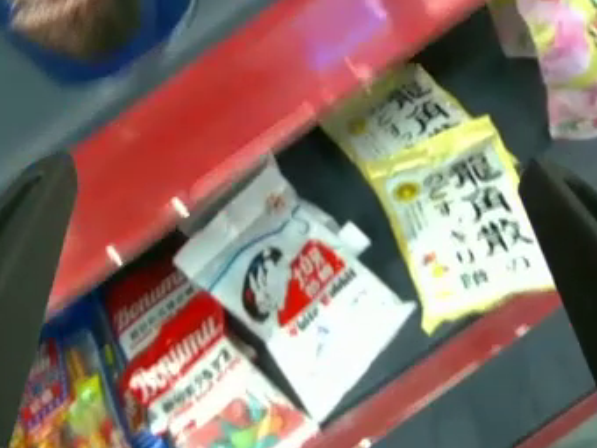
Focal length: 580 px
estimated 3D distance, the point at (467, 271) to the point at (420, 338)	0.074 m.
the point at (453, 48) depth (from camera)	0.677 m.
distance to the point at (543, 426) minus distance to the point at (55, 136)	0.652 m.
